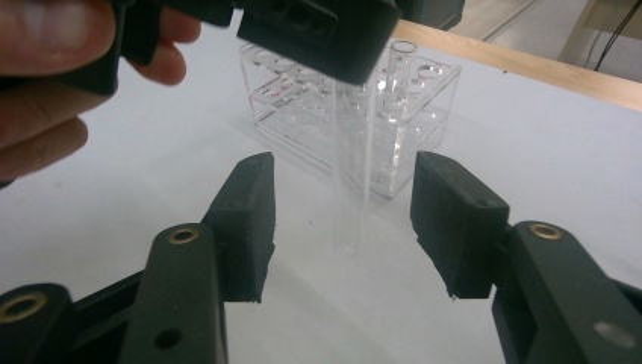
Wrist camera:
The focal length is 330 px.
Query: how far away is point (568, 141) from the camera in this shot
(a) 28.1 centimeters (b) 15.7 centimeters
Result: (a)
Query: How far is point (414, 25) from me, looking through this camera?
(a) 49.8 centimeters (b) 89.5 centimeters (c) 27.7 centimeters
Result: (a)
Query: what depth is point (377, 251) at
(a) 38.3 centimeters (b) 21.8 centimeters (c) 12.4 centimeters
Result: (b)
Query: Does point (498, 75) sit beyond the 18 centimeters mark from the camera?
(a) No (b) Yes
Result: (b)
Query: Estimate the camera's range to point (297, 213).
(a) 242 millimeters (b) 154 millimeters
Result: (a)
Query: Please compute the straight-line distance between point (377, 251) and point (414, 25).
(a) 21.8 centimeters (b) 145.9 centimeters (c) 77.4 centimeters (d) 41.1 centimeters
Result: (d)
